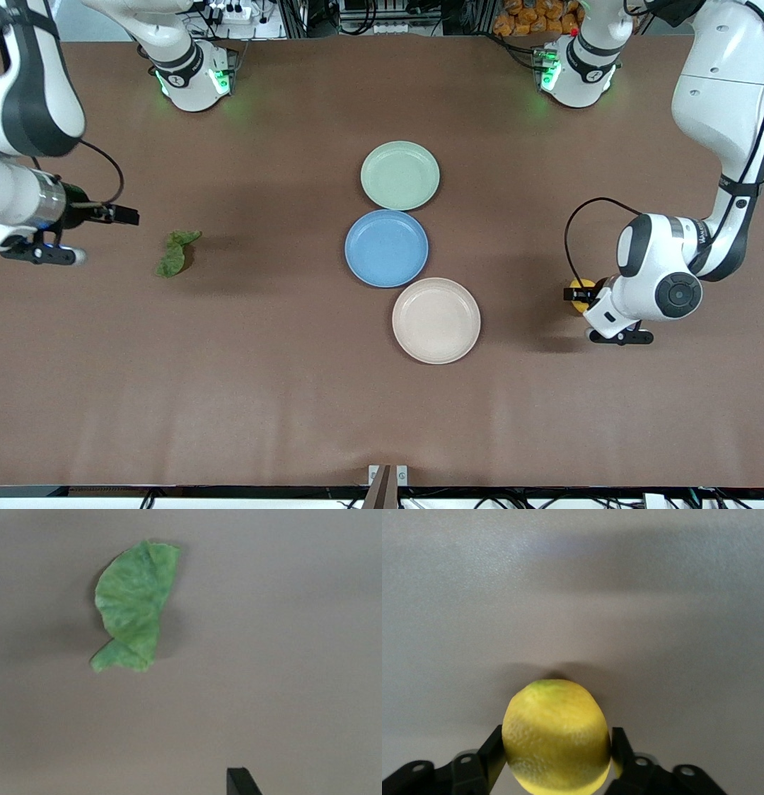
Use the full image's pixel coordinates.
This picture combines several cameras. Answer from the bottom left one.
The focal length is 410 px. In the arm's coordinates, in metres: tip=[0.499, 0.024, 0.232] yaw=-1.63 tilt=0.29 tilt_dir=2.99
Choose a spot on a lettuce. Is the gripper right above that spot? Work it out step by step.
Lettuce: at (135, 606)
Where the gripper would land: (126, 594)
Offset right in the picture ≈ 0.008 m
Offset up in the picture ≈ -0.011 m
Picture right, in the arm's axes = (cos(yaw), sin(yaw)) = (cos(-1.63), sin(-1.63)) = (-0.059, -0.998)
Picture up, in the arm's axes = (-sin(yaw), cos(yaw)) = (0.998, -0.059)
Move = offset right × picture right + offset up × picture up = 0.008 × (-0.059, -0.998) + (-0.011) × (0.998, -0.059) = (-0.011, -0.007) m
Goal = tip + move = (0.499, 0.024) + (-0.011, -0.007) = (0.488, 0.017) m
Distance to move = √((-0.011)² + (-0.007)²) = 0.013 m
Lined up (within 0.02 m)? 0.013 < 0.02, so yes
